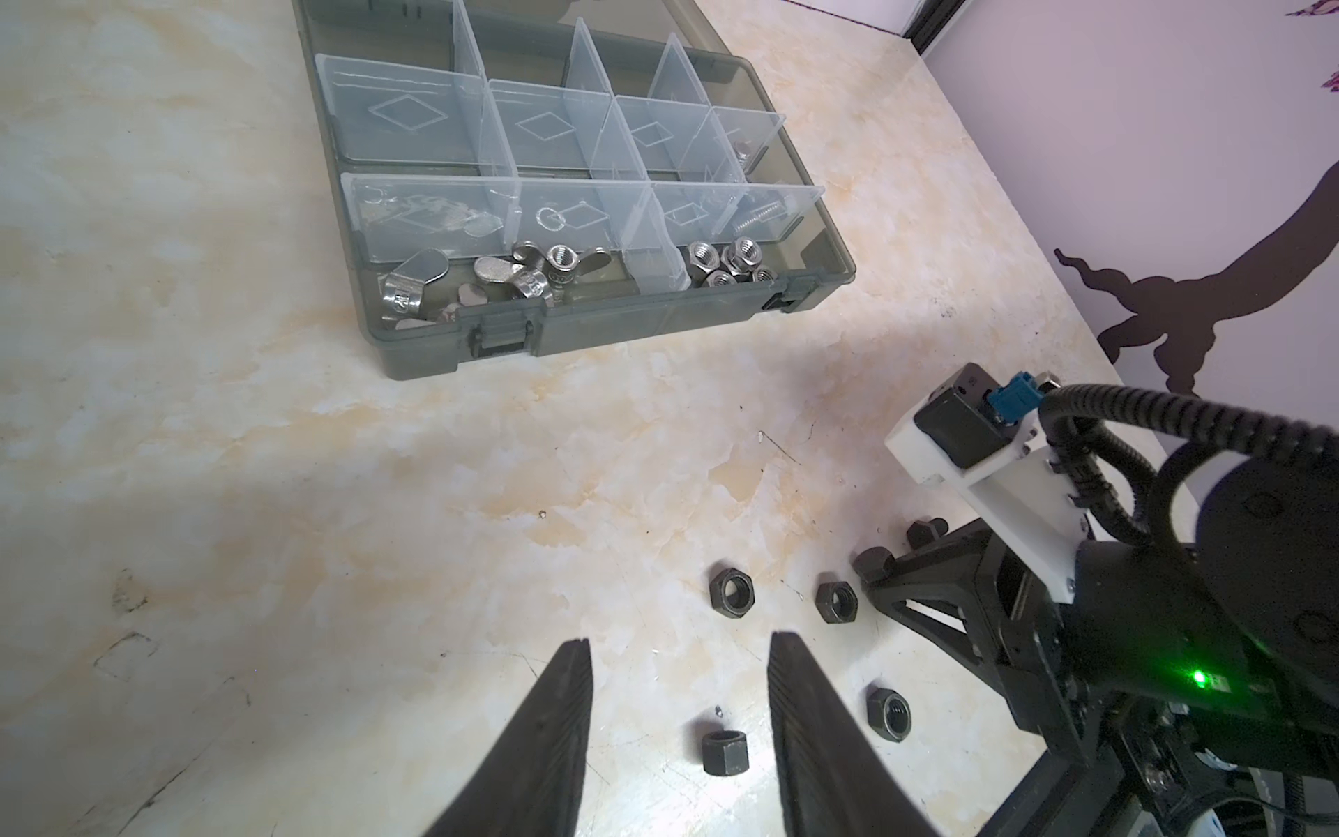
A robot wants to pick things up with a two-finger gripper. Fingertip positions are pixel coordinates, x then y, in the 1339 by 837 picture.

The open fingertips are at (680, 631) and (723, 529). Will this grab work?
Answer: No

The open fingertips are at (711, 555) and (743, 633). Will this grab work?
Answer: Yes

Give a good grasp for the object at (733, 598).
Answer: [[721, 548], [734, 642]]

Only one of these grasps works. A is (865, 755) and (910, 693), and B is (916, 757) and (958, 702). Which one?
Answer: A

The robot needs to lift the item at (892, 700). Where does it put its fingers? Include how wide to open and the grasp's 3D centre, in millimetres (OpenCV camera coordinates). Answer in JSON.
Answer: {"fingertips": [[881, 664], [886, 767]], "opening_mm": 46, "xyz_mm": [117, 164, 261]}

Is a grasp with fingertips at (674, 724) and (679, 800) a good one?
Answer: No

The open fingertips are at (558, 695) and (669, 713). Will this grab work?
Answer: No

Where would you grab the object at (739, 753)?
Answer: [[713, 702], [718, 799]]

